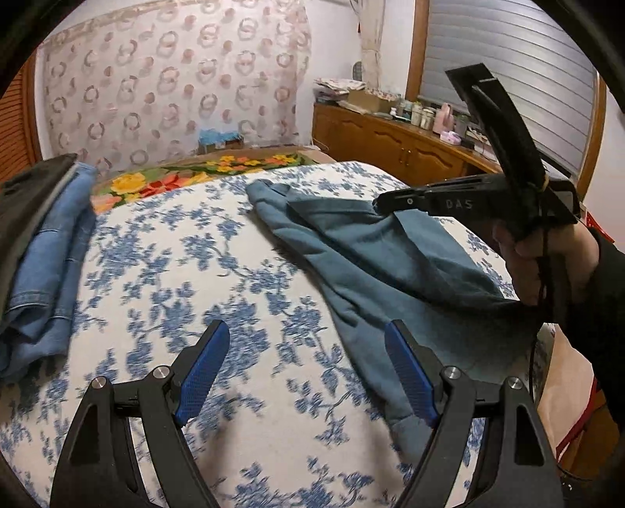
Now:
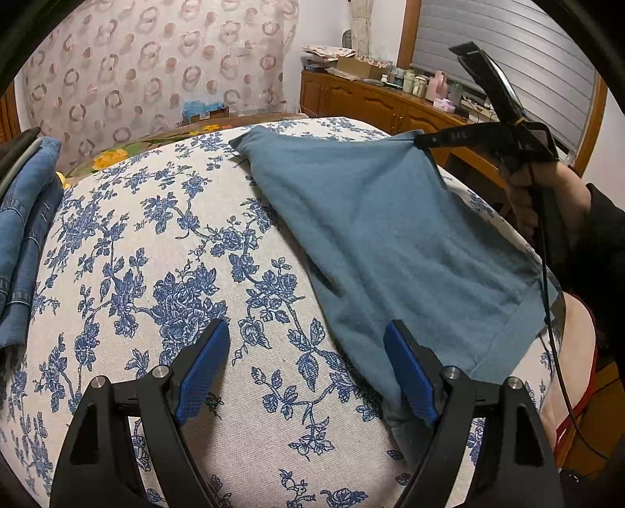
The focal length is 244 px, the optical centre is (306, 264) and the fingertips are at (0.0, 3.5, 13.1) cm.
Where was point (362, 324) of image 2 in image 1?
[372, 345]
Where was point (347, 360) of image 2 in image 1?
[360, 374]
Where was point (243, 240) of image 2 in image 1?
[276, 281]
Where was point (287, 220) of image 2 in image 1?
[313, 266]
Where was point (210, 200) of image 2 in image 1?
[244, 243]
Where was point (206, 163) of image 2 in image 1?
[237, 207]
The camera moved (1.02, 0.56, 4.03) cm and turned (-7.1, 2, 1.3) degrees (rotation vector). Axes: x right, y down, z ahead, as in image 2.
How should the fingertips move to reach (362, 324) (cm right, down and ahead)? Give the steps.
Match in image 1: (372, 345)
Lens distortion: too large to triangulate
Depth by eye ≈ 11.7 cm
Right of the camera ≈ 2.8 cm
Down from the camera ≈ 3.0 cm
Offset = (right, down, depth) - fingertips = (2.8, 3.0, 11.7) - (0.0, 3.5, 13.1) = (2.8, -0.5, -1.4) cm
Would closing now pinch that exact spot? maybe
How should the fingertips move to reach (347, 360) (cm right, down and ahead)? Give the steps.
Match in image 1: (360, 374)
Lens distortion: too large to triangulate
Depth by eye ≈ 11.1 cm
Right of the camera ≈ 2.0 cm
Down from the camera ≈ 4.7 cm
Offset = (right, down, depth) - fingertips = (2.0, 4.7, 11.1) - (0.0, 3.5, 13.1) = (2.0, 1.2, -2.0) cm
Would closing now pinch that exact spot? maybe
